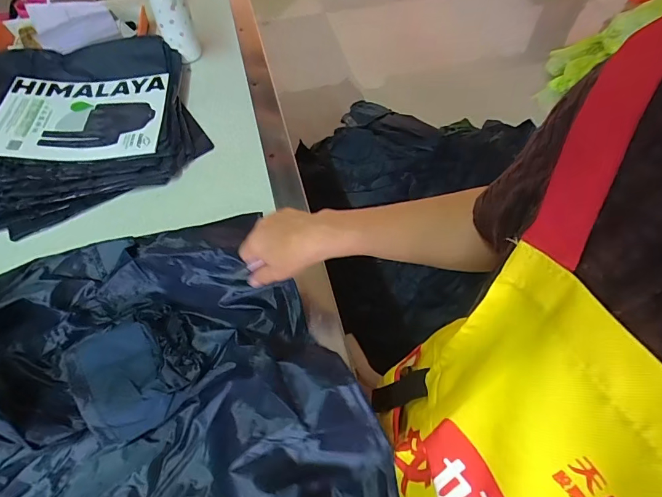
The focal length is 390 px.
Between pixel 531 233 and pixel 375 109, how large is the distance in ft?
3.144

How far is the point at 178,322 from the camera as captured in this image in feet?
1.651

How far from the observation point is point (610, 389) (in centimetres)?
18.5

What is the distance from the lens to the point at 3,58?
0.714 m

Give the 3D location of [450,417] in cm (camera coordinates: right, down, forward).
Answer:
(7.2, 10.2, 24.9)

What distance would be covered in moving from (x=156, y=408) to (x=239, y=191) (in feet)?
1.133

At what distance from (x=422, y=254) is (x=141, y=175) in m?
0.469

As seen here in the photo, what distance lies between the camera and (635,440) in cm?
18.0

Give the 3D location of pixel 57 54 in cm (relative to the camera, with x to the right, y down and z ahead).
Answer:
(-53.9, -38.2, 72.8)

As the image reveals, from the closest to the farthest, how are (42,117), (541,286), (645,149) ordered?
(645,149) < (541,286) < (42,117)

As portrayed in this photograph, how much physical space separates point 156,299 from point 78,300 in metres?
0.096

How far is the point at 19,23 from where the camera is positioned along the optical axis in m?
0.812

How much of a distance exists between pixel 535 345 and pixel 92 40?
92.3cm

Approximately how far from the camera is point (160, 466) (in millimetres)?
430

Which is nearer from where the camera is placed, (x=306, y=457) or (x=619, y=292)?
(x=619, y=292)

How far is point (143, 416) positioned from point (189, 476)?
0.081 meters

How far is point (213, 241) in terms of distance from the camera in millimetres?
511

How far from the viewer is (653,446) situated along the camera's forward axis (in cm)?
17.4

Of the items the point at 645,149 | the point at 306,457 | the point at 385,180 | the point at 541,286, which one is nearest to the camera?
the point at 645,149

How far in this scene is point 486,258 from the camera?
409 mm

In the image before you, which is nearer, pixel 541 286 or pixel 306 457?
pixel 541 286

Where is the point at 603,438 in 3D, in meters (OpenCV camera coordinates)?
(0.121, 0.084, 0.189)

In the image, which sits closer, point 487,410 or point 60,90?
point 487,410
